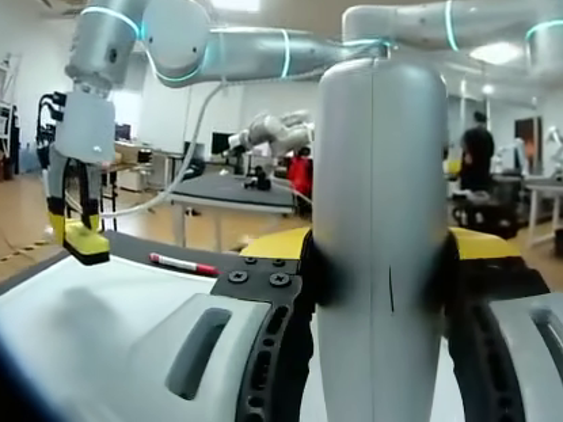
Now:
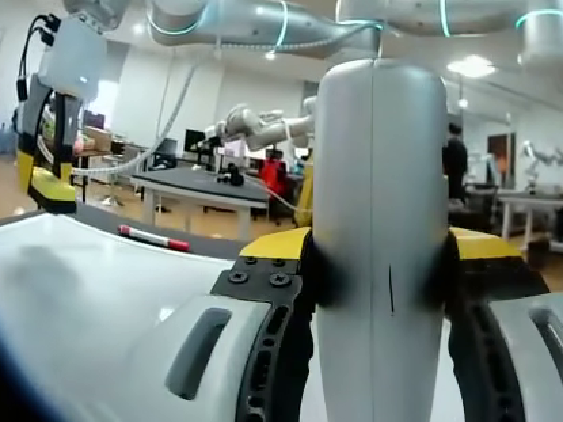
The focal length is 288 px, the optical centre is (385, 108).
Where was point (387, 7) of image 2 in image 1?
[392, 23]
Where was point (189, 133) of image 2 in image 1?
[215, 136]
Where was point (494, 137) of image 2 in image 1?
[521, 121]
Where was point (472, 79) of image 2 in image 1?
[494, 65]
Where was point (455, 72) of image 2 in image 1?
[476, 59]
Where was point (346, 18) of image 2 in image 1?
[352, 37]
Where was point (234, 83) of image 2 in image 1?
[256, 84]
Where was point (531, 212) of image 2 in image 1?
[558, 198]
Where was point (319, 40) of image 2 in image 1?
[324, 64]
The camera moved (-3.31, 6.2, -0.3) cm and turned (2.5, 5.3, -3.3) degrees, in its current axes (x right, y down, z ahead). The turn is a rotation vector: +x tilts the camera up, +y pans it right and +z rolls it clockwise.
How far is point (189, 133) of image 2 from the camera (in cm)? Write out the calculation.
Same point in image 1: (215, 136)
Lens distortion: too large to triangulate
Depth by eye ≈ 357.8 cm
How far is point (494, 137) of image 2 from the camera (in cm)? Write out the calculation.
Same point in image 1: (521, 121)
Lens distortion: too large to triangulate
Depth by eye ≈ 491.6 cm
